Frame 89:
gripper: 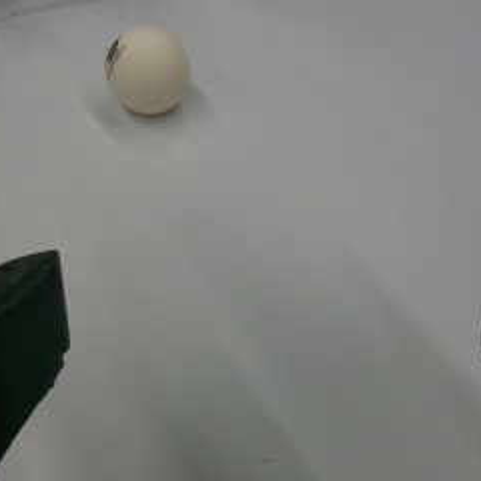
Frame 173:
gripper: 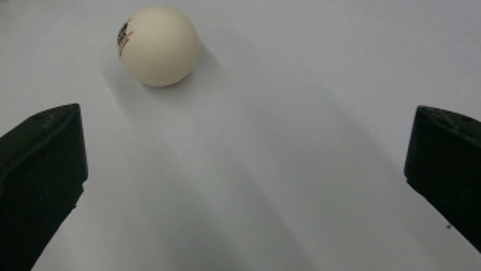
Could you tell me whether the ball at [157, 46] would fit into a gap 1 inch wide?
no
